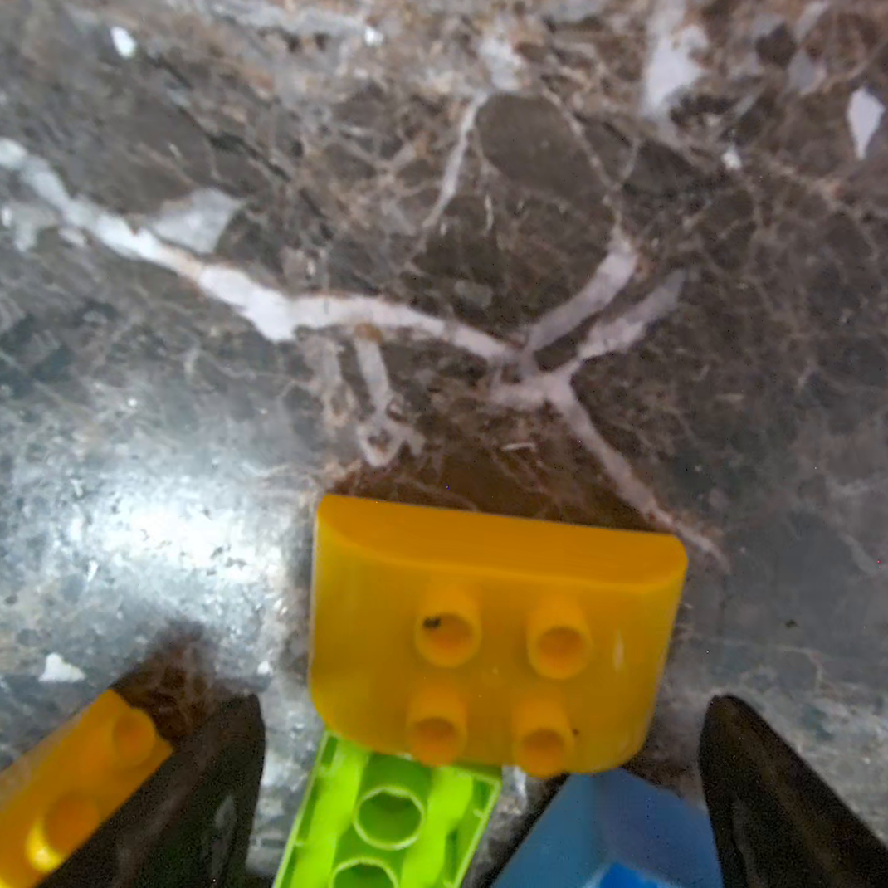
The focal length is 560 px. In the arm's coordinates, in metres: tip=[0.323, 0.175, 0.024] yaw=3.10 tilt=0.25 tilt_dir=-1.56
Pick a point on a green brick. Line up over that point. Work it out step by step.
Green brick: pixel (392, 820)
Spot straight below the gripper: (471, 727)
Gap right in the image ≈ -0.015 m
Gap up in the image ≈ -0.023 m
Image right, in the arm's axes = (cos(yaw), sin(yaw)) = (cos(3.10), sin(3.10)) = (-0.999, 0.042)
Image up, in the arm's axes = (-sin(yaw), cos(yaw)) = (-0.042, -0.999)
Move = gap right × image right + gap up × image up = -0.015 × (-0.999, 0.042) + (-0.023) × (-0.042, -0.999) = (0.016, 0.022) m
Goal = tip + move = (0.323, 0.175) + (0.016, 0.022) = (0.339, 0.197) m
Length of the move = √(0.016² + 0.022²) = 0.027 m
Lined up already (within 0.02 m)? 0.027 ≥ 0.02, so no
